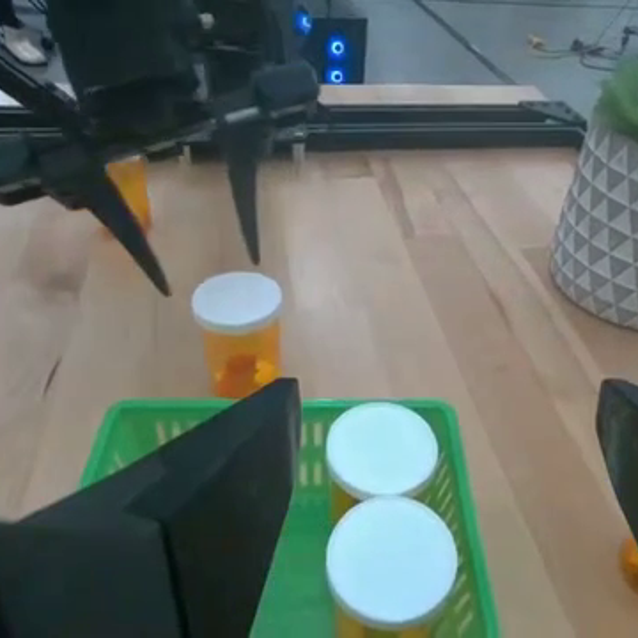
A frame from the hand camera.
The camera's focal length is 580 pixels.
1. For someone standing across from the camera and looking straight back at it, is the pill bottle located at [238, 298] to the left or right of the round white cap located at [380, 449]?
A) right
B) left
A
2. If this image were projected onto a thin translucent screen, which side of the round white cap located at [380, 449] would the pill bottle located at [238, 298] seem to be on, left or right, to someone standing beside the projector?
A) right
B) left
B
